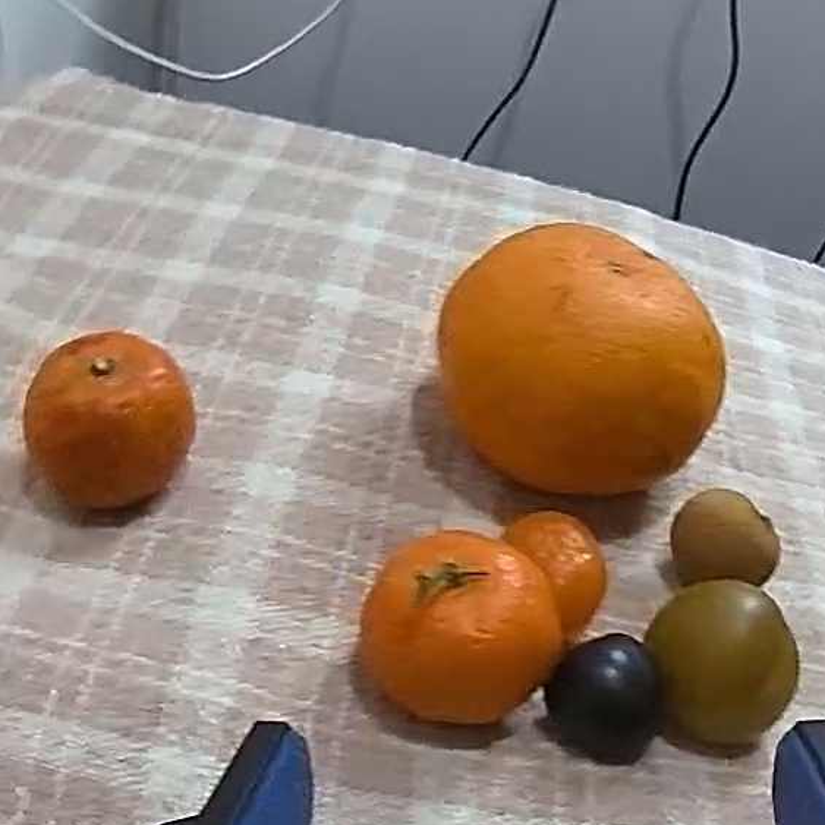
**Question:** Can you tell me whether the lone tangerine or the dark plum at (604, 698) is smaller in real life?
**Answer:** The dark plum

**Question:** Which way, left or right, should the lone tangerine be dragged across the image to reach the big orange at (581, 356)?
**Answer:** Right

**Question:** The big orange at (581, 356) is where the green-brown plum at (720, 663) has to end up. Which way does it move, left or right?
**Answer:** Left

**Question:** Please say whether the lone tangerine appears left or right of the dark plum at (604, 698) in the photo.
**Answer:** Left

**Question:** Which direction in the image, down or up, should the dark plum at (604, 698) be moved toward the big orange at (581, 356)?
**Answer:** Up

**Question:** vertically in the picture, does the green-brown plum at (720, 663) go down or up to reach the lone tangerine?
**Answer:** Up

